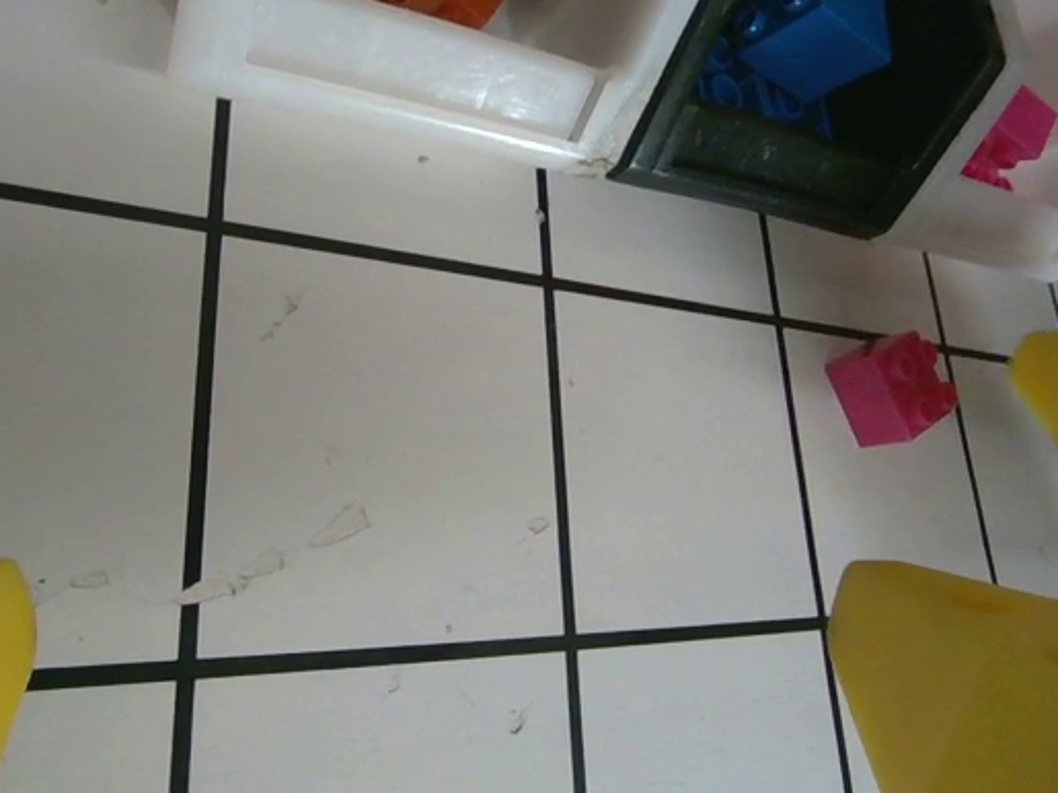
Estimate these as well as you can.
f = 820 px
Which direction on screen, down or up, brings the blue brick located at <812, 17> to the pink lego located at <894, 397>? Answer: Down
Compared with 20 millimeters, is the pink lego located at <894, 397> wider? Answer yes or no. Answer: Yes
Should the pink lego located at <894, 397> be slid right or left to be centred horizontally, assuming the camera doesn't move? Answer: Left
